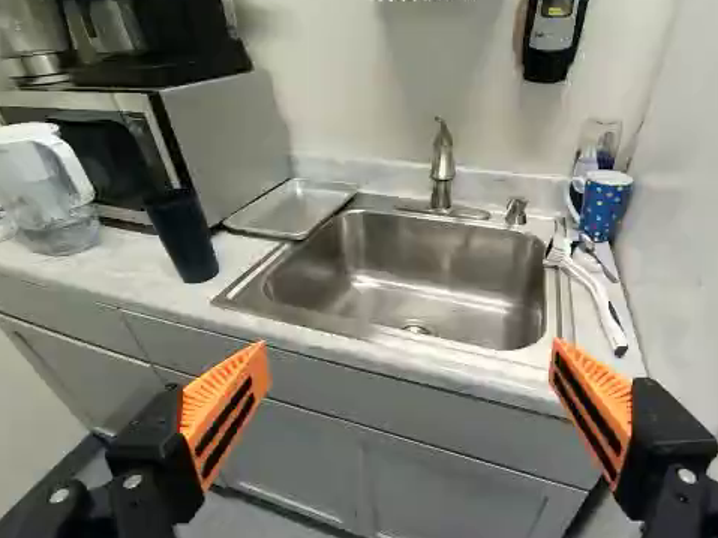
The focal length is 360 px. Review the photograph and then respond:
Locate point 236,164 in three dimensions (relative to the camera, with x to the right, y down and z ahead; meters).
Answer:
(-0.303, -0.263, 0.949)

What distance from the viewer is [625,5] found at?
0.639 m

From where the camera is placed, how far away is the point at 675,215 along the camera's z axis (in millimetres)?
465

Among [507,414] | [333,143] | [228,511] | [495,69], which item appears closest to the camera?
[507,414]

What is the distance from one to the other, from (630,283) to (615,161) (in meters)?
0.323

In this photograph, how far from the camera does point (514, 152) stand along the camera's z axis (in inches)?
35.37

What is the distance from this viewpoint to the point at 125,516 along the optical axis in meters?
0.104

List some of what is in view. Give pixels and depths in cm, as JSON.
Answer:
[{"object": "grey steel sink", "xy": [430, 276], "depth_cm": 98.8}, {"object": "shallow silver metal tray", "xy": [291, 209], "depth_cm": 101.7}, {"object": "curved metal faucet", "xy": [441, 164], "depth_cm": 86.1}, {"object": "pale worktop", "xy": [125, 270], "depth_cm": 84.2}, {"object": "dark blue cylindrical tumbler", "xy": [185, 236], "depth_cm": 71.5}, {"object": "cutlery", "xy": [591, 251], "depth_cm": 72.7}]

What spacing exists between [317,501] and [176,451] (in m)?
1.058

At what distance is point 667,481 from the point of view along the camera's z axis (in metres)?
0.092

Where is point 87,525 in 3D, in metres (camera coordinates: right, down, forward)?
(-0.077, 0.074, 0.111)

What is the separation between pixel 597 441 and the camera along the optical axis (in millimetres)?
126

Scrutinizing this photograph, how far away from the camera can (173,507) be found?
4.71 inches

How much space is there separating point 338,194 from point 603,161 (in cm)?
70.3

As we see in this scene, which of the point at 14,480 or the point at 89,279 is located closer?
the point at 89,279

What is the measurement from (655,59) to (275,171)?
97.0 cm

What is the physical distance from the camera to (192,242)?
0.728m

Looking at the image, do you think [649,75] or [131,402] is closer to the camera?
[649,75]
